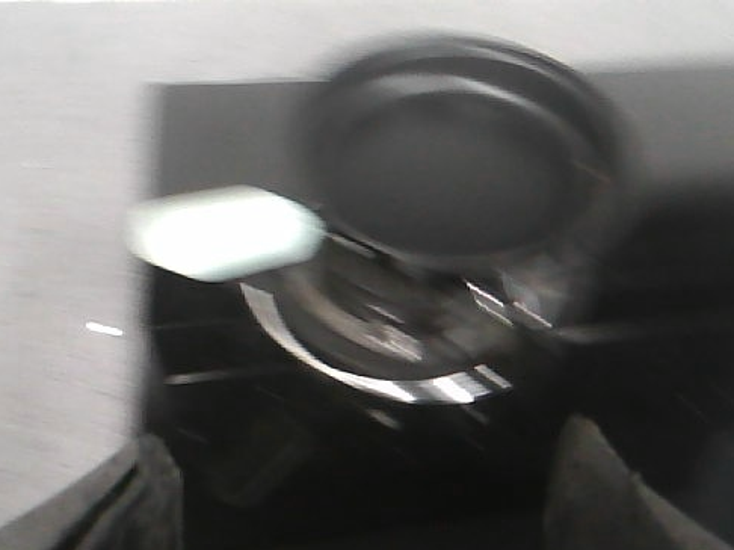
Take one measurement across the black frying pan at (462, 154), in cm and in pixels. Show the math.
Real span ~ 14.8 cm
Edge pixels: (305, 154), (624, 154)
Apparent span = 624 - 305 = 319 px
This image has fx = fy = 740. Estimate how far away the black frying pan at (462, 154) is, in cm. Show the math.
Distance from the camera = focal length * real span / apparent span = 740 * 14.8 / 319 = 34.3 cm
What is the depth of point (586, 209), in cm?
33.4
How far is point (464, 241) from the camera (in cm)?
32.9
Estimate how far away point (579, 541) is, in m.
0.11
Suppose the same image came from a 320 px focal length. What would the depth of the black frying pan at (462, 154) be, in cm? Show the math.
Distance from the camera = focal length * real span / apparent span = 320 * 14.8 / 319 = 14.8 cm
